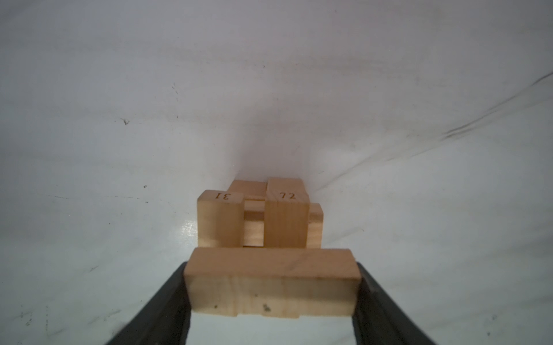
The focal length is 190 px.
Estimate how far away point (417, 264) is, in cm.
17.5
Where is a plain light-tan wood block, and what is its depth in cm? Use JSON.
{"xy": [269, 282], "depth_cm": 8.1}
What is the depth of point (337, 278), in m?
0.08
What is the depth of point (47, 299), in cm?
20.5
